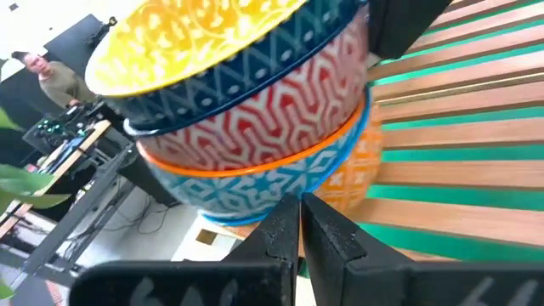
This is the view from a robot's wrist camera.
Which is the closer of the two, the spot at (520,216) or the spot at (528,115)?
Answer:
The spot at (520,216).
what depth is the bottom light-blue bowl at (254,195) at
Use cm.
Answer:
Approx. 11.2cm.
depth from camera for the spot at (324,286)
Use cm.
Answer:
Approx. 7.3cm.
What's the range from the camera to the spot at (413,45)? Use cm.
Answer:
Approx. 22.9cm.
